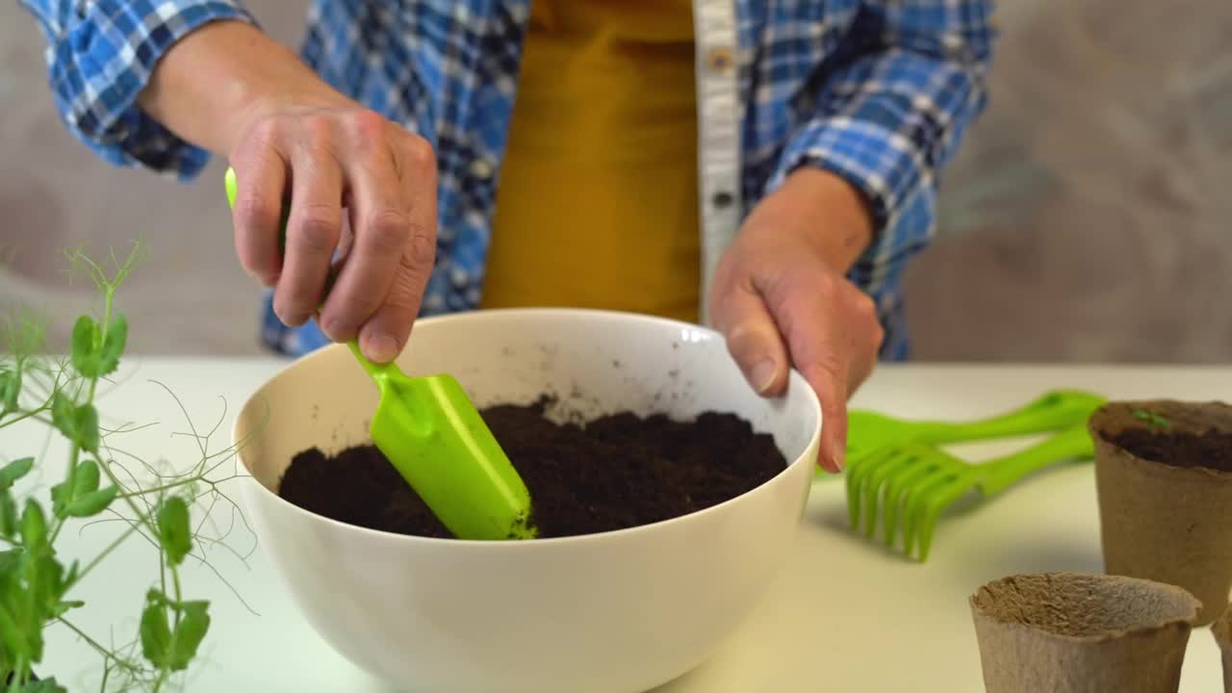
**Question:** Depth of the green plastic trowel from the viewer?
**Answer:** about 64.6cm

